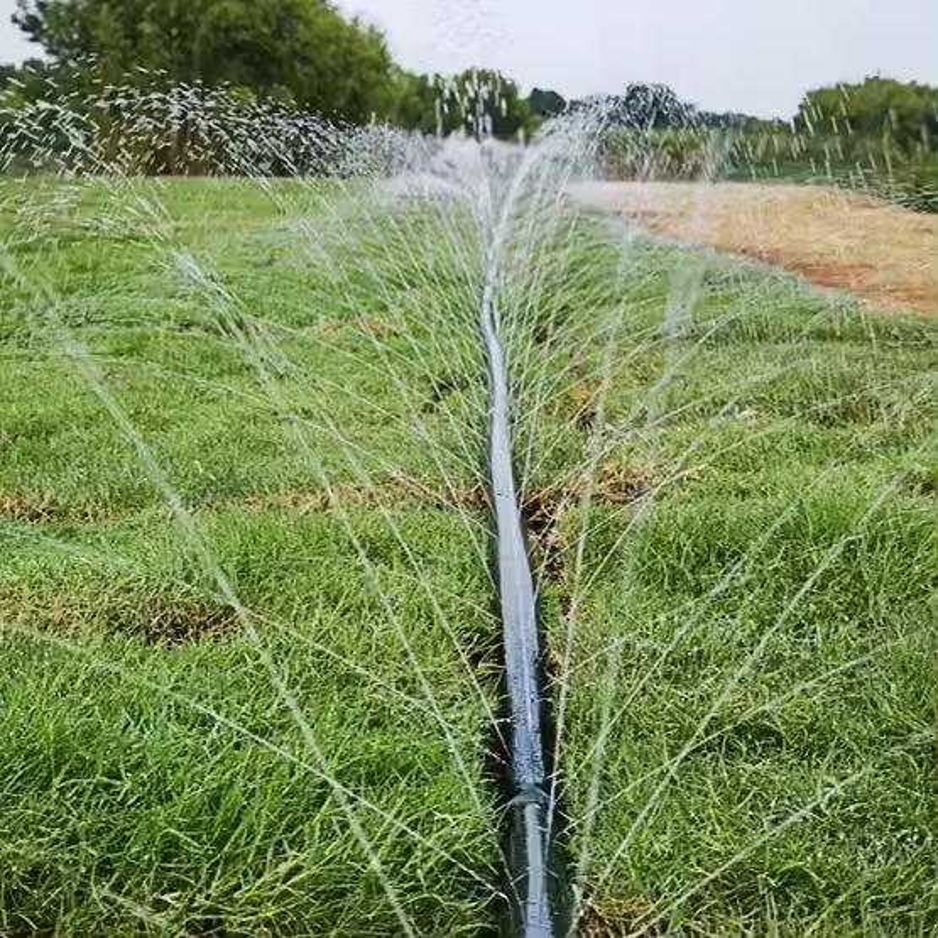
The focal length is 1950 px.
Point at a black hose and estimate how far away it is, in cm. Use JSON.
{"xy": [519, 656], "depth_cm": 388.4}
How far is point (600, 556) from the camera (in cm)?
420.2
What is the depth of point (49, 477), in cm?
453.2
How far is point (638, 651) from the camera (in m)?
3.867
